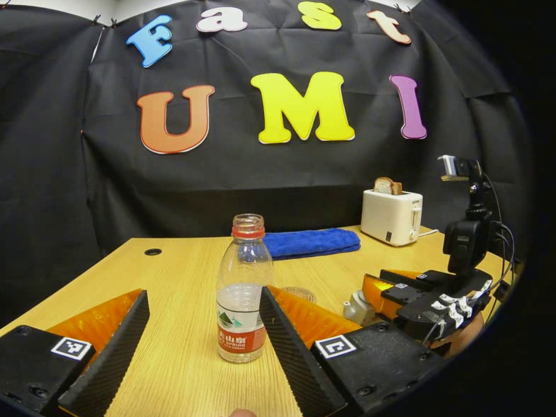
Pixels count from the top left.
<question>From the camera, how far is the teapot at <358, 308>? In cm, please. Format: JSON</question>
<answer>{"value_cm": 27.2}</answer>
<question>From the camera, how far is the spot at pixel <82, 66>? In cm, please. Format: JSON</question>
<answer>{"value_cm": 49.3}</answer>
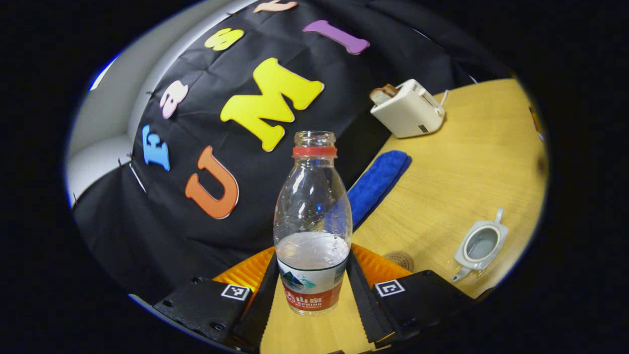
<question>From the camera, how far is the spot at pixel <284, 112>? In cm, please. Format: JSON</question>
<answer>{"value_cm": 51.9}</answer>
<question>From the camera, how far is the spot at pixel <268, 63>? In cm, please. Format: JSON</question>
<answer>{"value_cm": 47.9}</answer>
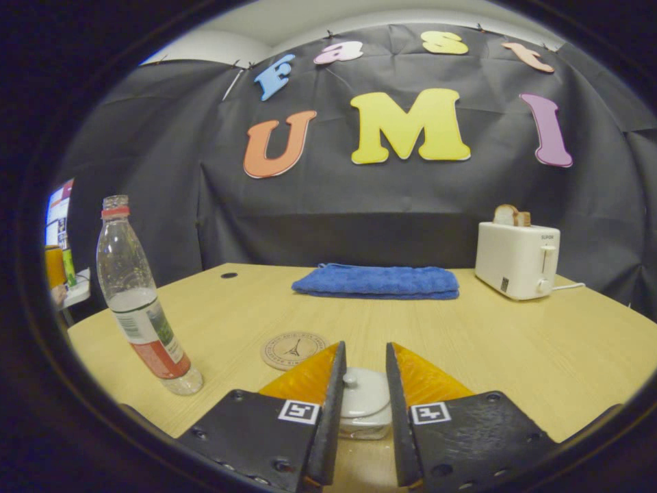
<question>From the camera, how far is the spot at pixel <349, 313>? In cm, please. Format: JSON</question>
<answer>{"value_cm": 37.0}</answer>
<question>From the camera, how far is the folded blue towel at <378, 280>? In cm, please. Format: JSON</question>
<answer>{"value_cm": 46.0}</answer>
